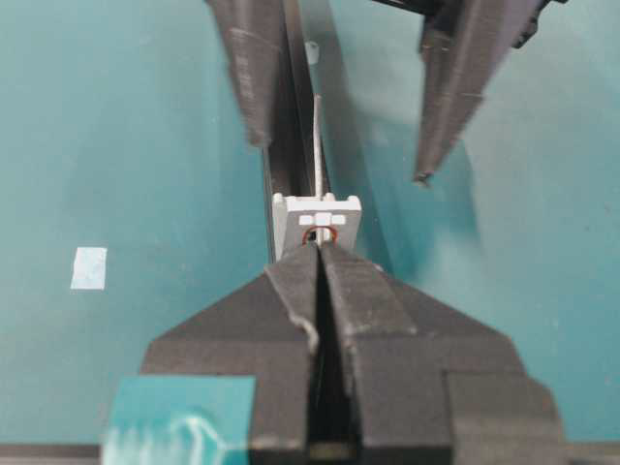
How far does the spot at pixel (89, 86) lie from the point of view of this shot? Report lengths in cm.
The spot at pixel (89, 86) sits about 28.8 cm away.
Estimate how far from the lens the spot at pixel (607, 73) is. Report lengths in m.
0.338 m.
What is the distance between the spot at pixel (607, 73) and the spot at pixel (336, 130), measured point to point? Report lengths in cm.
Looks like 16.3 cm.
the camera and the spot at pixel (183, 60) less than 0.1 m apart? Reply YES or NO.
NO
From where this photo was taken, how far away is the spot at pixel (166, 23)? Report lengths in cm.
Close to 32.8 cm.
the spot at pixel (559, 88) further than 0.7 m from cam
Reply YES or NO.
NO
